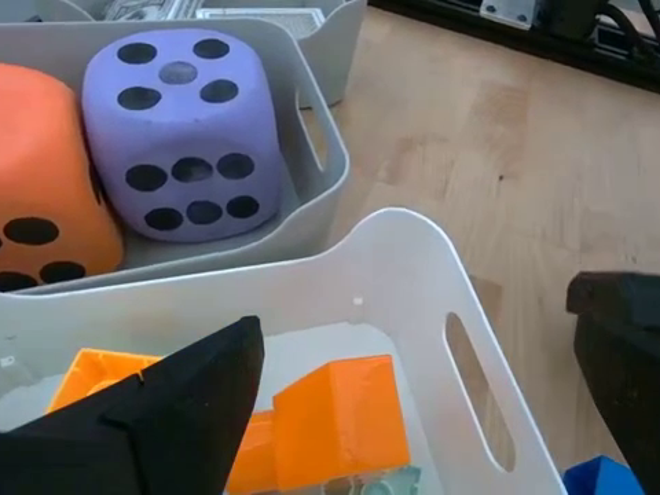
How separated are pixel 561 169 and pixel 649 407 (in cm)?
27.8

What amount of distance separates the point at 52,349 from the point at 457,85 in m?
0.333

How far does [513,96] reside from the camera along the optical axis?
0.365 m

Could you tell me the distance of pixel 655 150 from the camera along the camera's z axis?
33.6 cm

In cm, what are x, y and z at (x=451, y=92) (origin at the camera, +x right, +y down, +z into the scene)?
(10.1, -12.8, 36.0)

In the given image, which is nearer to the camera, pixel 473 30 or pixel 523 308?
pixel 523 308

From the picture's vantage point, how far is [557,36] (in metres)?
0.398

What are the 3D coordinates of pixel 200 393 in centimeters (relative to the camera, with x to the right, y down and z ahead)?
(-2.2, 2.5, 7.9)

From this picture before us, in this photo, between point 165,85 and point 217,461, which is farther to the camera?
point 165,85

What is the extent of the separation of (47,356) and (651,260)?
333mm

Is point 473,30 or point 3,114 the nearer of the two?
point 3,114

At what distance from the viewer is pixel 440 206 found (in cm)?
28.4

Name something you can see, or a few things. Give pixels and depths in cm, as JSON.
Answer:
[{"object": "white tray", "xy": [483, 344], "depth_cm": 14.2}, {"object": "purple die", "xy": [180, 131], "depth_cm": 19.3}, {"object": "orange die", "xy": [2, 172], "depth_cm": 16.8}]

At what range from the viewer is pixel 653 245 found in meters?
0.276

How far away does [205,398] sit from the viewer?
0.263 feet

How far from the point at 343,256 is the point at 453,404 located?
0.073 metres

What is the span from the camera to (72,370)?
158 mm

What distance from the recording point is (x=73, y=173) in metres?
0.182
